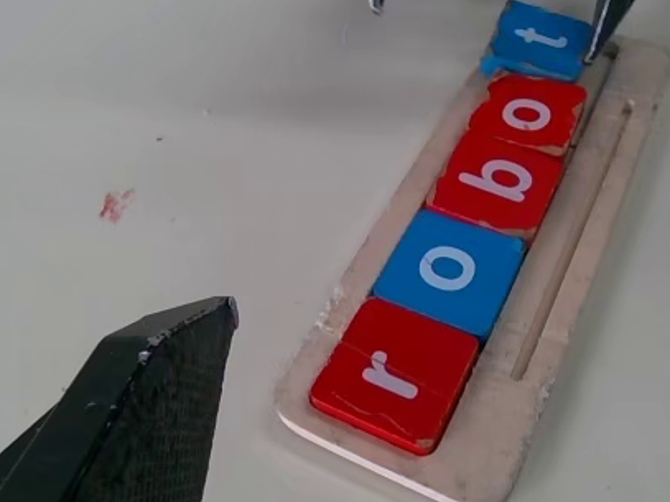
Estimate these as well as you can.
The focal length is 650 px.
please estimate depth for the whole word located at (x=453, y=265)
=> 6.5in.
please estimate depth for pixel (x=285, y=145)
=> 8.3in.
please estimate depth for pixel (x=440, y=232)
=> 6.8in.
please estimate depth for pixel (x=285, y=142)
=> 8.3in.
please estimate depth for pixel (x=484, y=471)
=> 5.5in.
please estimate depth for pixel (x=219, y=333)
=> 3.7in.
